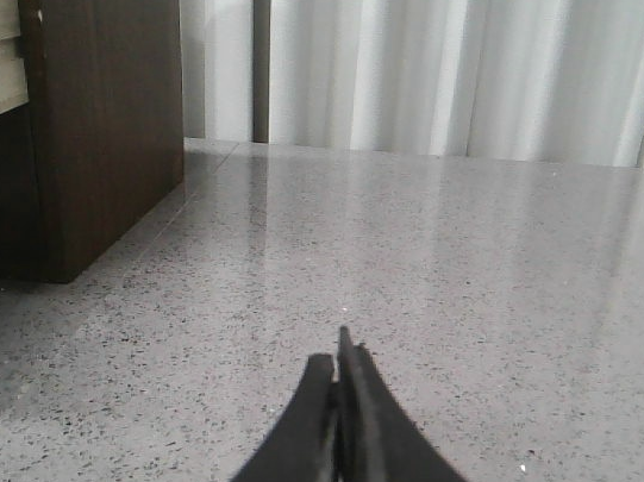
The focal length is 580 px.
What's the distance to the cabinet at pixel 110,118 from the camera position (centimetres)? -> 41.4 cm
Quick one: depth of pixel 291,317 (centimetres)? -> 35.7 cm
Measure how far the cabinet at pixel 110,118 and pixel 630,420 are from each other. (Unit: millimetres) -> 367 mm
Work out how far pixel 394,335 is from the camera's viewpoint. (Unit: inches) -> 13.6 in
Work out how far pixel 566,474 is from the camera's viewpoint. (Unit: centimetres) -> 24.7 cm
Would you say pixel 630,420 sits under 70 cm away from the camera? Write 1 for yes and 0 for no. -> 1
